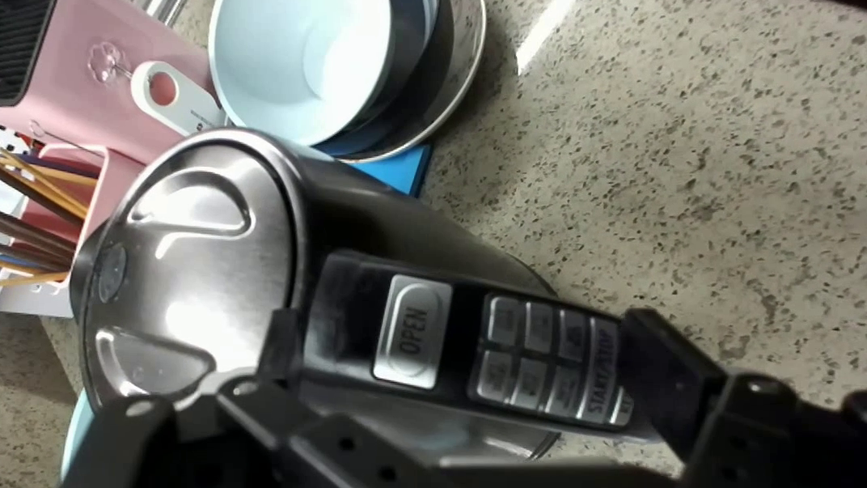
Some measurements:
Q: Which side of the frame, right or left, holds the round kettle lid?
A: Left.
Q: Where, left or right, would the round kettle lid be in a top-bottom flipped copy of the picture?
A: Left.
